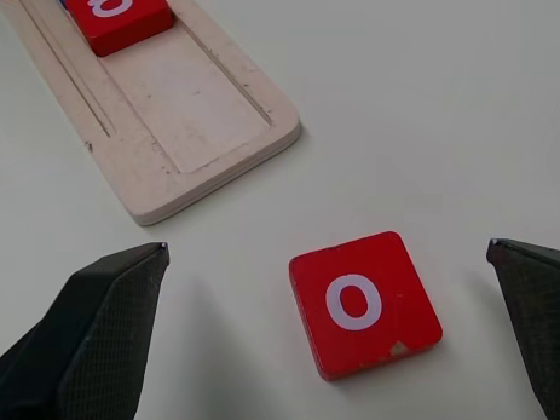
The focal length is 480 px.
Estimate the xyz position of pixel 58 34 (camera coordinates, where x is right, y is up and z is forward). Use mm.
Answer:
(-81, 64, 174)

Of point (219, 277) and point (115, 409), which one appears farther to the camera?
point (219, 277)

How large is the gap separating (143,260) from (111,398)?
0.087ft

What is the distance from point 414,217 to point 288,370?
0.190ft

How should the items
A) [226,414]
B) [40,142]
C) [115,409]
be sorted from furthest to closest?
[40,142] → [226,414] → [115,409]

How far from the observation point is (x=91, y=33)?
6.45 inches

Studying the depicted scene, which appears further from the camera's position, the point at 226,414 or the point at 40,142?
the point at 40,142

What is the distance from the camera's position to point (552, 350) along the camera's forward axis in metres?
0.079

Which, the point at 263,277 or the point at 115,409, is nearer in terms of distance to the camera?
the point at 115,409

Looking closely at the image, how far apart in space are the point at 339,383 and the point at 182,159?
0.258 ft

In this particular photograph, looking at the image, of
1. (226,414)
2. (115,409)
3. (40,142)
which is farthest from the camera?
(40,142)

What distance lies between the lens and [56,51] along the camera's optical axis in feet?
0.558

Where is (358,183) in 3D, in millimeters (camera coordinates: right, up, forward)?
(25, 8, 150)

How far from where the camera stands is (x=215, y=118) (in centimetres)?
15.5

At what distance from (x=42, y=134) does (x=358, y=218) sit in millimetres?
110

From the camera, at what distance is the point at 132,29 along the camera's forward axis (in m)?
0.168

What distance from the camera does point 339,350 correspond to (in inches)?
4.37

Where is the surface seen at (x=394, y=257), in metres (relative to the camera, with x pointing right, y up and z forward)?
(0.029, -0.012, 0.122)

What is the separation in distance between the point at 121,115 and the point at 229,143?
0.037 meters

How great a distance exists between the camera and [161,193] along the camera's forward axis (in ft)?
0.464

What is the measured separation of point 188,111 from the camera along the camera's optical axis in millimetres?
156

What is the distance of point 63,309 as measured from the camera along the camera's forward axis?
2.68 inches

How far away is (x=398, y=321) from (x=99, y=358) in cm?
7.2
